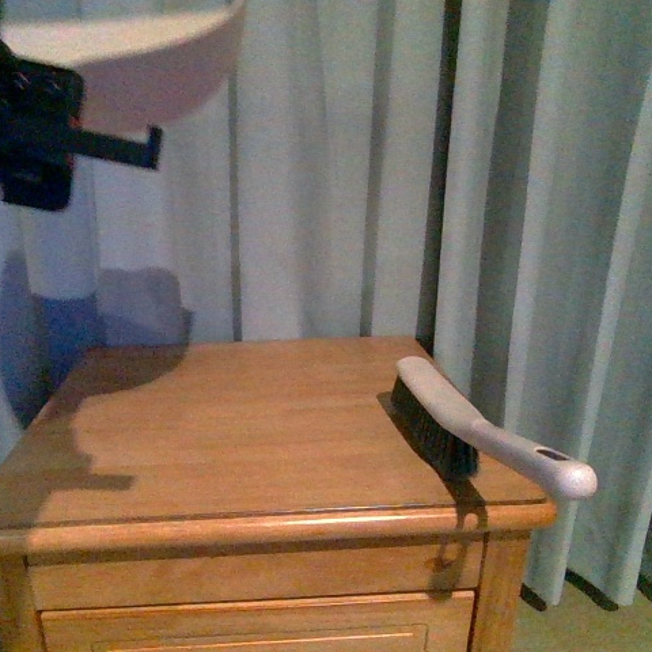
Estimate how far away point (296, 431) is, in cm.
59.5
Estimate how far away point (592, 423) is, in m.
0.826
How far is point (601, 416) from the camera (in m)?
0.846
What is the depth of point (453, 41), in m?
0.692
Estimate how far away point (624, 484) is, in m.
0.841
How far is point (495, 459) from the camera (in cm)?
39.7
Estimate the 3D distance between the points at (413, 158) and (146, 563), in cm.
59.9
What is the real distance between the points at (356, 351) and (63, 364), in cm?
44.0
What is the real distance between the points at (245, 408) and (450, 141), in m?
0.421
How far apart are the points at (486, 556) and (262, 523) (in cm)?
20.0
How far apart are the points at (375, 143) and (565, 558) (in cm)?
78.7
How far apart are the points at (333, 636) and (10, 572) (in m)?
0.283
